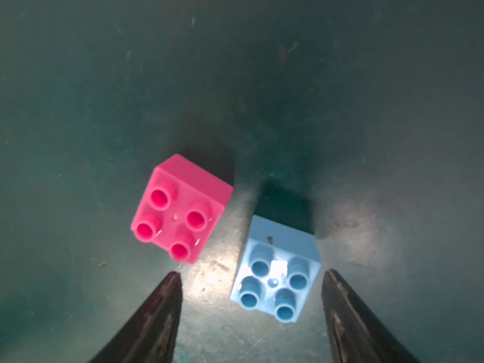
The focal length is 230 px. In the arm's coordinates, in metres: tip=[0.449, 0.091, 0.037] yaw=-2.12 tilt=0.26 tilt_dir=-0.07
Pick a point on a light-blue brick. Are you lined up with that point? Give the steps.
Light-blue brick: at (280, 266)
Going straight down, the gripper lands at: (245, 282)
Offset right in the image ≈ 0.015 m
Offset up in the image ≈ 0.008 m
Image right, in the arm's axes = (cos(yaw), sin(yaw)) = (cos(-2.12), sin(-2.12)) = (-0.522, -0.853)
Image up, in the arm's axes = (-sin(yaw), cos(yaw)) = (0.853, -0.522)
Move = offset right × image right + offset up × image up = 0.015 × (-0.522, -0.853) + 0.008 × (0.853, -0.522) = (-0.001, -0.017) m
Target = tip + move = (0.449, 0.091) + (-0.001, -0.017) = (0.448, 0.074) m
Distance to move = √((-0.001)² + (-0.017)²) = 0.017 m
Lined up (within 0.02 m)? 0.017 < 0.02, so yes
